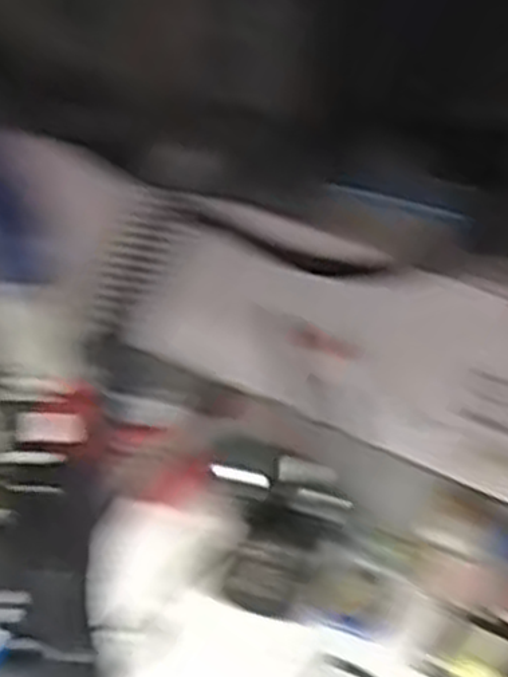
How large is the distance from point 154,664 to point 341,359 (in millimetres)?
497

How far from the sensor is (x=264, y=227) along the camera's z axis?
379mm

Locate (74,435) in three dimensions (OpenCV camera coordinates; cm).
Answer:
(-18.0, 9.7, 103.6)

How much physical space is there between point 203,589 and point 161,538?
58 millimetres

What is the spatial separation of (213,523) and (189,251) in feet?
1.951

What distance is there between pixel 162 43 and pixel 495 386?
174mm

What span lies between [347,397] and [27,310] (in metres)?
0.176

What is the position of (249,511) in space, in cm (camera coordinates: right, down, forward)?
(-0.4, 15.8, 94.5)

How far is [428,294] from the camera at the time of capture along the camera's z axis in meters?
0.390

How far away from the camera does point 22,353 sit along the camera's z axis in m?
0.541

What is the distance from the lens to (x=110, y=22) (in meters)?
0.401

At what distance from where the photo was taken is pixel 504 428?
15.97 inches

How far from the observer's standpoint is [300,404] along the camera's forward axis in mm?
468

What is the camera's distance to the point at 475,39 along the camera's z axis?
0.495 metres

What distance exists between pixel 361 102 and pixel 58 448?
0.660 meters

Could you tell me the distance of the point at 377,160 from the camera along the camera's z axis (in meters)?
0.438

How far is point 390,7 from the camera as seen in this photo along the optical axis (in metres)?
0.475

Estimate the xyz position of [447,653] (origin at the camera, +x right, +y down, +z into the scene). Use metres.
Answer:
(0.161, 0.261, 0.841)
